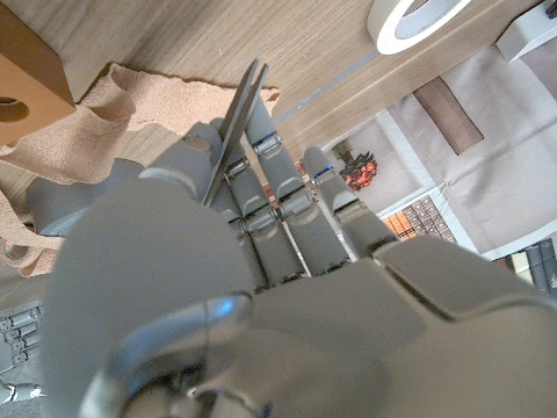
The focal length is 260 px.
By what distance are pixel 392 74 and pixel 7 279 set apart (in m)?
0.788

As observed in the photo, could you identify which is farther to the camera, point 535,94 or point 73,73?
point 535,94

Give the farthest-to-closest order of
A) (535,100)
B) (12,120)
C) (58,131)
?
(535,100) → (58,131) → (12,120)

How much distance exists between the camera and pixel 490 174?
1.716 ft

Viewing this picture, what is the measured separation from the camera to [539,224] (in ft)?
1.640

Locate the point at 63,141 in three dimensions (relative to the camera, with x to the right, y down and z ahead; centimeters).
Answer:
(-18.3, -5.3, 20.4)

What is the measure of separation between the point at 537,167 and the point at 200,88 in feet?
1.919

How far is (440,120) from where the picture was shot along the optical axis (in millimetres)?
551

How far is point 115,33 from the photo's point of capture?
162 millimetres

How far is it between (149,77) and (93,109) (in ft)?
0.163

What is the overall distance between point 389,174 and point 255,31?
45.3 cm

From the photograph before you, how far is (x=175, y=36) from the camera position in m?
0.187

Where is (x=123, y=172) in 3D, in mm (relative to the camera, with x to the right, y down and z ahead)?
(-182, -39, 288)

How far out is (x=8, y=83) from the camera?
116 millimetres

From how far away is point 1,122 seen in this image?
5.25 inches

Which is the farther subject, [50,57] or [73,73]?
[73,73]

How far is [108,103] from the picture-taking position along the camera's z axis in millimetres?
191
